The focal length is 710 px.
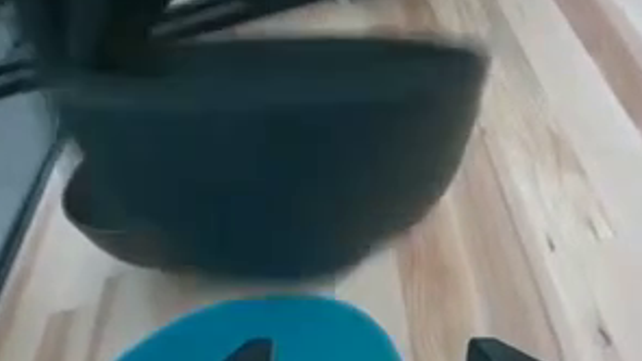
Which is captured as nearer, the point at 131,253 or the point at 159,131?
the point at 159,131

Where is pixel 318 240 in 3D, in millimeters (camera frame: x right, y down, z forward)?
(-1, 18, 204)

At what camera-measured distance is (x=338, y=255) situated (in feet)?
0.69

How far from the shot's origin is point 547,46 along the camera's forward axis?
1.976 feet

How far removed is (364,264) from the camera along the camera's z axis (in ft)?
1.52

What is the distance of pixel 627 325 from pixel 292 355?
184mm

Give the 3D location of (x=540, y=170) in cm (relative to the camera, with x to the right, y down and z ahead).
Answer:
(14.9, -0.6, 48.5)

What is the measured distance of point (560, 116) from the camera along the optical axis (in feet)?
1.72

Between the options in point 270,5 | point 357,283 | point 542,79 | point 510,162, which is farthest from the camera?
point 270,5

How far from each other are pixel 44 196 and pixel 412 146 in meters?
0.54

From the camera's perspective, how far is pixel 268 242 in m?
0.20

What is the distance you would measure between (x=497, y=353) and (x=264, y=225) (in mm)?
109

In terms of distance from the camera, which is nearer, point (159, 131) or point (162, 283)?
point (159, 131)

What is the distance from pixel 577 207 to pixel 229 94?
1.062ft

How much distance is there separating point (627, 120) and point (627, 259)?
0.434ft

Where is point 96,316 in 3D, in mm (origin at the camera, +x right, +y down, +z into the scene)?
(-162, 98, 500)

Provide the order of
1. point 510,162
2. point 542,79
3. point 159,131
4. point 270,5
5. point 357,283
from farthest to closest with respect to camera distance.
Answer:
point 270,5
point 542,79
point 510,162
point 357,283
point 159,131

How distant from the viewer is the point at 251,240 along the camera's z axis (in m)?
0.20

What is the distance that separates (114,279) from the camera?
52.8 centimetres

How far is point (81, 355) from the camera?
1.553ft

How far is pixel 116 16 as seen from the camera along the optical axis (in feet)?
0.85

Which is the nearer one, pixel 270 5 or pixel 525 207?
pixel 525 207
